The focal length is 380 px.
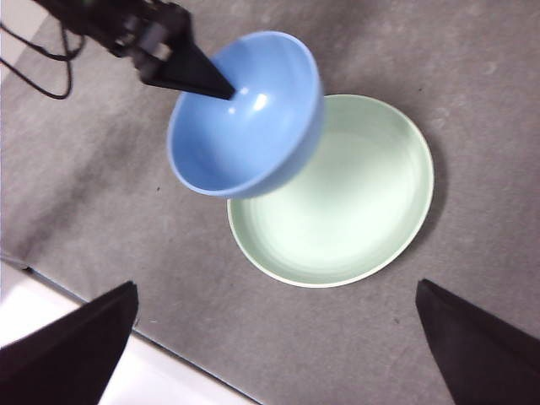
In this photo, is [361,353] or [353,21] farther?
[353,21]

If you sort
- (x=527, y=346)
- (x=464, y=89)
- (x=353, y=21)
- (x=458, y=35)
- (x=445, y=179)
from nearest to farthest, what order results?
1. (x=527, y=346)
2. (x=445, y=179)
3. (x=464, y=89)
4. (x=458, y=35)
5. (x=353, y=21)

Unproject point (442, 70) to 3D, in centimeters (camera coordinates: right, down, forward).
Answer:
(16.9, -13.3, 38.9)

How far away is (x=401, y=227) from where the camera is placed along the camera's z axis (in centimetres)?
33.5

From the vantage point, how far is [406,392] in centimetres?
29.6

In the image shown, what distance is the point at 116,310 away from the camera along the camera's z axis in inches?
4.28

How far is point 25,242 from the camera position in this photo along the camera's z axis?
519 millimetres

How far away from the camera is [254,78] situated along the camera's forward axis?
0.33 metres

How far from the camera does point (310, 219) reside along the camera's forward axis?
37.6 cm

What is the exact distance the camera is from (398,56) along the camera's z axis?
415 millimetres

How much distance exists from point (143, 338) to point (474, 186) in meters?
0.36

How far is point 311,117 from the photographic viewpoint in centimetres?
26.2

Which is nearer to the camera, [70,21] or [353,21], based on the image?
[70,21]

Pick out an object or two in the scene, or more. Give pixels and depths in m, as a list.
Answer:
- bowl (245, 127): 0.343 m

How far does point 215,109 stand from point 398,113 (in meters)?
0.17

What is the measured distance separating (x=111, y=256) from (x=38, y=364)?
404mm

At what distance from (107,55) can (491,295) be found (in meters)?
0.63

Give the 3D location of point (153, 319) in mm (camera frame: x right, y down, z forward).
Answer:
(-130, 124, 402)
